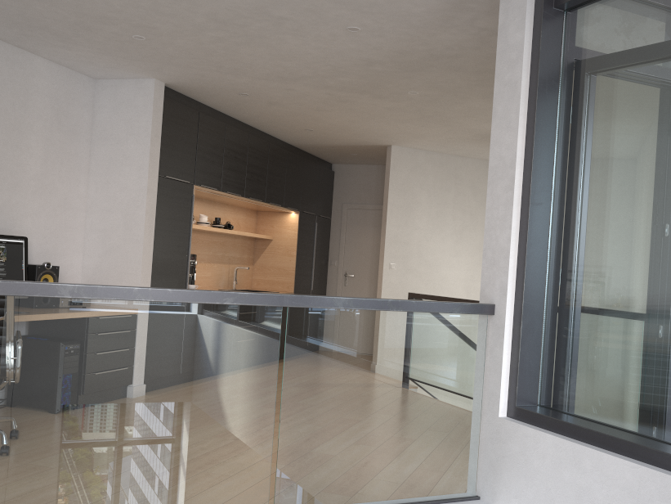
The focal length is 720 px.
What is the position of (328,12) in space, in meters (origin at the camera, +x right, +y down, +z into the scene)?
(-0.04, -1.40, 4.27)

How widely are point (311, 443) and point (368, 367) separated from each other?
0.39 m

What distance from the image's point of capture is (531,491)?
118 inches

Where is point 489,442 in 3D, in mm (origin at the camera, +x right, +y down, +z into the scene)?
(700, 865, 3267)

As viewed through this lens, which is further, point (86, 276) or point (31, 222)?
point (86, 276)

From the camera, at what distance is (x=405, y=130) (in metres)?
7.63

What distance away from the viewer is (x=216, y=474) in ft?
9.08

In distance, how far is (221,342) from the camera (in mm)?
2771

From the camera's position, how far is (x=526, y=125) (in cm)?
326

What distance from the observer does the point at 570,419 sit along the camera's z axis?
2958 millimetres

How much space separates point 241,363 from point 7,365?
82cm

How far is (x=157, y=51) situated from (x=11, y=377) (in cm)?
346

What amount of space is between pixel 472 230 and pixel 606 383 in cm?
630

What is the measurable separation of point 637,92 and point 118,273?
15.2ft

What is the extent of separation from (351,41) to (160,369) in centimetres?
287

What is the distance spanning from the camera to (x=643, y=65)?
2.84 m

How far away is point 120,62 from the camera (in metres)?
5.77

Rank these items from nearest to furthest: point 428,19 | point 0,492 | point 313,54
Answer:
point 0,492 → point 428,19 → point 313,54

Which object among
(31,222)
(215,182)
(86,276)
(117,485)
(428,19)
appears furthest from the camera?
(215,182)

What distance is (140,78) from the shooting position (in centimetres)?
625

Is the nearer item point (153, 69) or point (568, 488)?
point (568, 488)

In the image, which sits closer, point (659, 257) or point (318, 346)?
point (659, 257)

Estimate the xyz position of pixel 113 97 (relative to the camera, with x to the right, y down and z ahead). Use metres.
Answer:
(-1.91, -1.33, 6.34)
